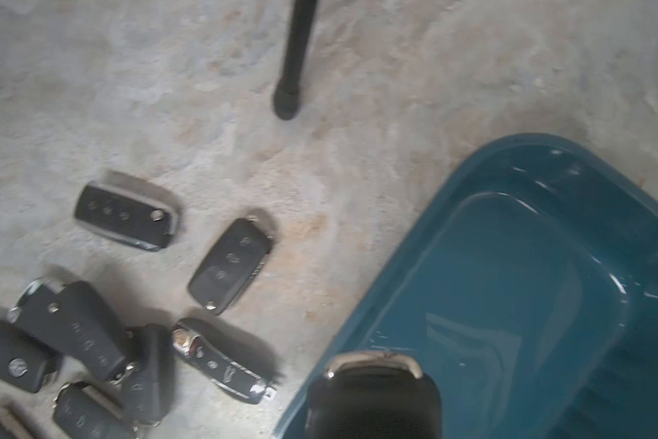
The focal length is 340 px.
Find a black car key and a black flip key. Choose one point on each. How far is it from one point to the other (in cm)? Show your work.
Black car key: pixel (233, 262), depth ≈ 24.5 cm
Black flip key: pixel (86, 415), depth ≈ 25.6 cm
Offset in the image plane ≈ 15.6 cm
Depth offset = 25.6 - 24.5 = 1.1 cm
Total distance = √(offset in the image plane² + depth offset²) = √(15.6² + 1.1²) = 15.6 cm
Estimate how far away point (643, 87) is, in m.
0.234
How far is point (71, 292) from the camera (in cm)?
24.2
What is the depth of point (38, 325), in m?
0.257
